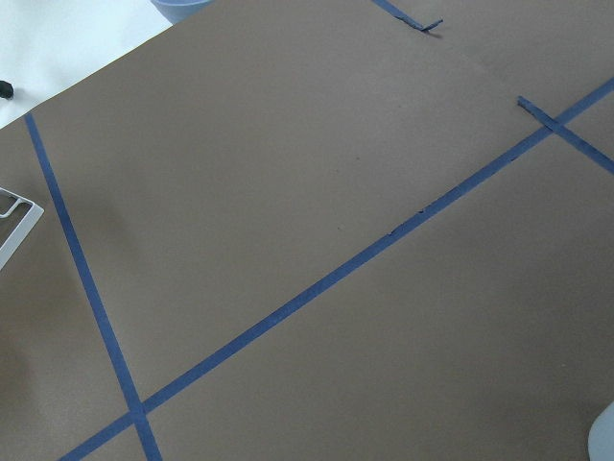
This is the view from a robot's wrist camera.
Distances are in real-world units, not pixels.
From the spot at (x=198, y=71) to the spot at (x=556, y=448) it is 47.2 cm.
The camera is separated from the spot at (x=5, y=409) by 35.5 cm.
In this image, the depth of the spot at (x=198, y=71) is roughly 49.8 cm.
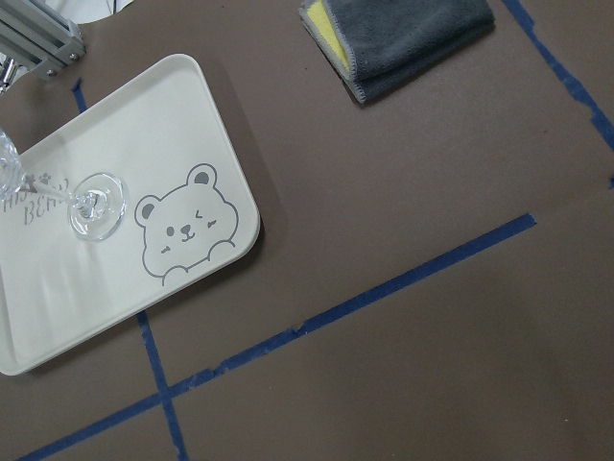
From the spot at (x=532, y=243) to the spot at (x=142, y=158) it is 35.4 cm.
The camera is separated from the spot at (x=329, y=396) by 33.3 cm.
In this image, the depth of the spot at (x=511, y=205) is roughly 31.8 cm.
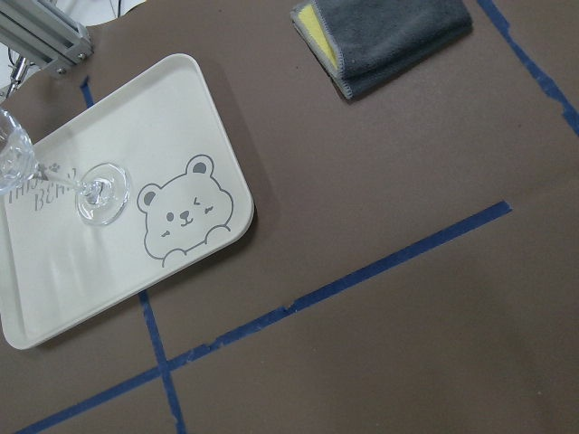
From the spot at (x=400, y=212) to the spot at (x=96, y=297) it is 31.0 cm.
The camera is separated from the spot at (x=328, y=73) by 39.3 cm.
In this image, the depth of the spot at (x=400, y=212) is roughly 34.2 cm.
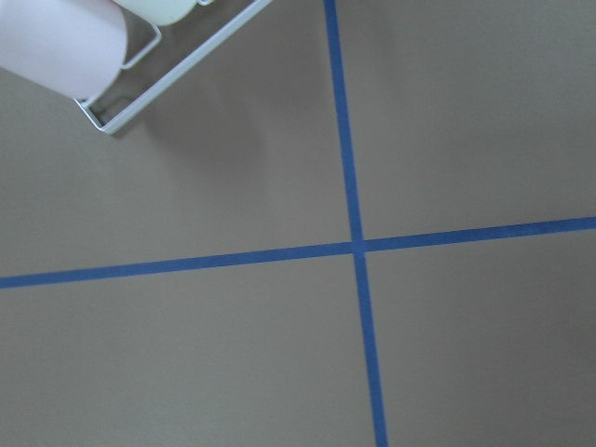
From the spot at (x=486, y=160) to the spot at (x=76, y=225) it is 35.5 cm.
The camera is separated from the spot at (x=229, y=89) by 37.4 cm.
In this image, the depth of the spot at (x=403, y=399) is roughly 35.5 cm.
